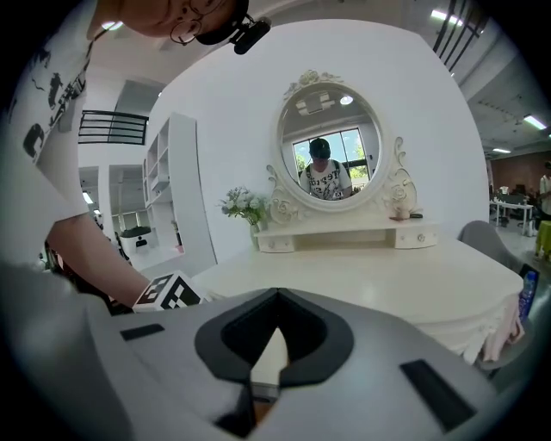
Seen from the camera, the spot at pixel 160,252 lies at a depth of 0.914 metres.
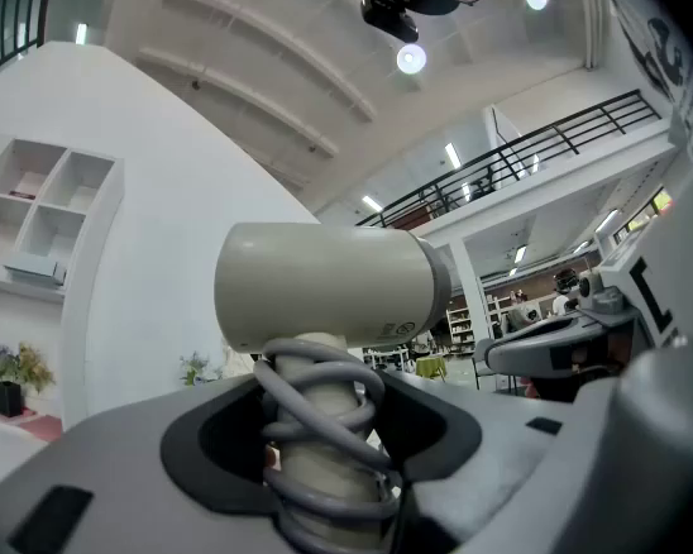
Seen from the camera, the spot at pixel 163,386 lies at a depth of 0.533 metres.
